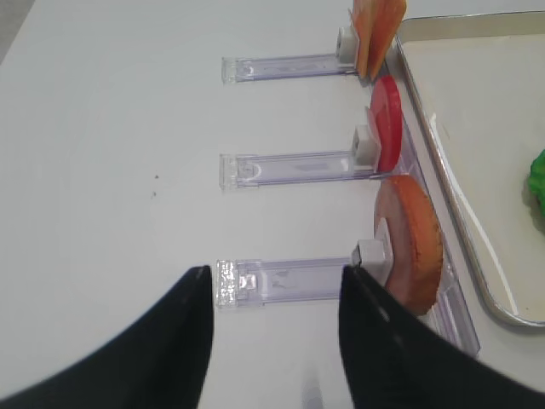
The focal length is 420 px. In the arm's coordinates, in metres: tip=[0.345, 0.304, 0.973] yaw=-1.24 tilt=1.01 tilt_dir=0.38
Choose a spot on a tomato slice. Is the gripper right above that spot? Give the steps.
Tomato slice: pixel (387, 112)
Going straight down, the gripper lands at: (297, 405)
Gap right in the picture ≈ 0.085 m
Gap up in the picture ≈ 0.199 m
Picture right, in the arm's axes = (cos(yaw), sin(yaw)) = (cos(-1.24), sin(-1.24)) = (0.325, -0.946)
Picture up, in the arm's axes = (-sin(yaw), cos(yaw)) = (0.946, 0.325)
Move = gap right · picture right + gap up · picture up = 0.085 · (0.325, -0.946) + 0.199 · (0.946, 0.325) = (0.216, -0.016) m
Target = tip + move = (0.345, 0.304) + (0.216, -0.016) = (0.561, 0.288) m
Length of the move = √(0.216² + (-0.016)²) = 0.217 m
Lined up (within 0.02 m)? 0.217 ≥ 0.02, so no
